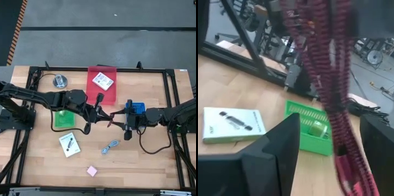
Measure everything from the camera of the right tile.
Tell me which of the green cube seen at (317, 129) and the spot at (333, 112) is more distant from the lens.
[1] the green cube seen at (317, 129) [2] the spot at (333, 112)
[1]
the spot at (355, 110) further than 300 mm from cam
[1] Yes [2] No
[1]
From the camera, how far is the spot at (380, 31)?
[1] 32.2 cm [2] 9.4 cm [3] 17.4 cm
[2]
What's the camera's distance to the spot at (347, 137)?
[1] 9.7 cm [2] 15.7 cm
[1]
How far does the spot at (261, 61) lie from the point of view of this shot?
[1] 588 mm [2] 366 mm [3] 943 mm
[1]
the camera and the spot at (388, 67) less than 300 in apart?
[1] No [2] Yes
[2]
